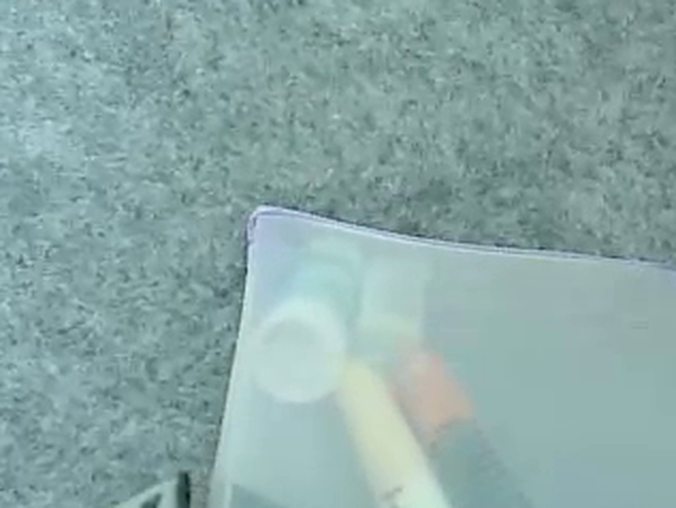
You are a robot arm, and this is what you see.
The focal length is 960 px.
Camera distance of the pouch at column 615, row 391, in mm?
The depth is 284 mm.

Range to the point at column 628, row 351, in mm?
Around 288 mm.

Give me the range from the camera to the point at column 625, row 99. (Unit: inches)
Maybe 12.6 in.

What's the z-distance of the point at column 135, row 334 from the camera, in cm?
The camera is 26.5 cm from the point at column 135, row 334.

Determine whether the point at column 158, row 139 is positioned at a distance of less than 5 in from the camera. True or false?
false

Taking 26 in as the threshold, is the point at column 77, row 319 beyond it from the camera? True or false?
false

